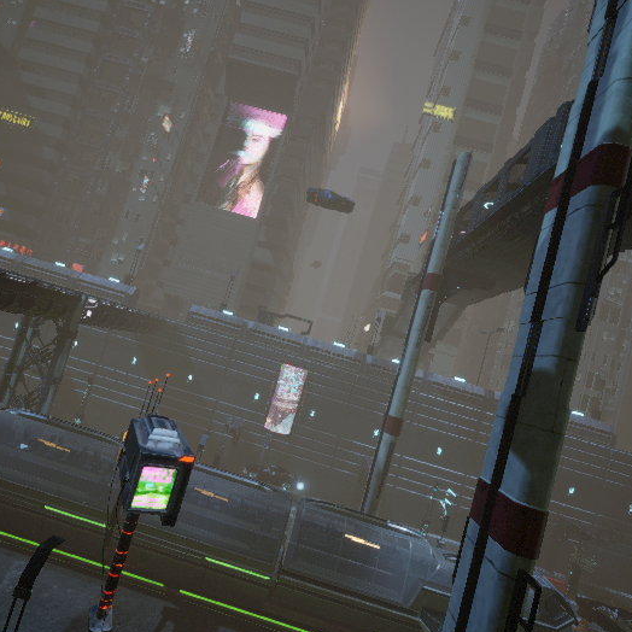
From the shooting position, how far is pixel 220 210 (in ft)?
163

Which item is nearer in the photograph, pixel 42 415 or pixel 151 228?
pixel 42 415

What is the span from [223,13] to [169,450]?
65.1 metres

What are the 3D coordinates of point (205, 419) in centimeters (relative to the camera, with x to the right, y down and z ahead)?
(-1044, 975, 3568)

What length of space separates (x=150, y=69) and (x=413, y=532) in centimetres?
6279

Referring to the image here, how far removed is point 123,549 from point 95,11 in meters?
67.0

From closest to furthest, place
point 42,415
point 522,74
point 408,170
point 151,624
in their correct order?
point 151,624
point 42,415
point 522,74
point 408,170

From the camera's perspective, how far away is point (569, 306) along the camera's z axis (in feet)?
31.1

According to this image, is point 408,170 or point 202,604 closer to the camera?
point 202,604

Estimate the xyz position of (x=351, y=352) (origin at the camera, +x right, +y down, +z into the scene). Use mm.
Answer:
(3373, 3618, 37431)

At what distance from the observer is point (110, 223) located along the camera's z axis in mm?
54133

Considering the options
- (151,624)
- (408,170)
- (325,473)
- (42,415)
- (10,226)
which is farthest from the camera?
(408,170)

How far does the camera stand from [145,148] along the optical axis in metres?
52.0

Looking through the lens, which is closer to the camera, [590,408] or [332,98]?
[590,408]

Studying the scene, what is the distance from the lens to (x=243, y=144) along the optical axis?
2756 inches

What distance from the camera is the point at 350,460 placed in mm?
35444

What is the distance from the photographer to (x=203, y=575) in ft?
59.0

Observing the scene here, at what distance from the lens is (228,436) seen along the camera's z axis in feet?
117

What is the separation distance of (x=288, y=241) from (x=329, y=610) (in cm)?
4260

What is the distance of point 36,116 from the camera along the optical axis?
49533mm

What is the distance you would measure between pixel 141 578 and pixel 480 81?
229ft

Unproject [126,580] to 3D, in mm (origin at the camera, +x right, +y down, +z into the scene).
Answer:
(-9491, 13211, 18520)

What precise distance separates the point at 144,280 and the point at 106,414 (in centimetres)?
2252
